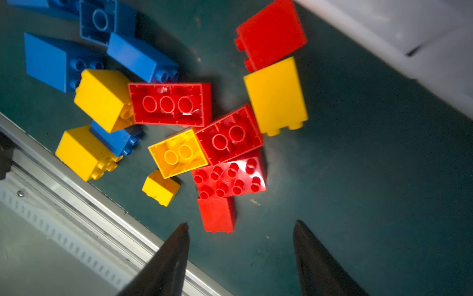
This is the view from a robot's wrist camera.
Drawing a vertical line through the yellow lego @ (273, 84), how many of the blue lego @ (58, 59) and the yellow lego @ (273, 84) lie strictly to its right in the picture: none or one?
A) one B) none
B)
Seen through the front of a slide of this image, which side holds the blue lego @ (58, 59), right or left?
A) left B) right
A)
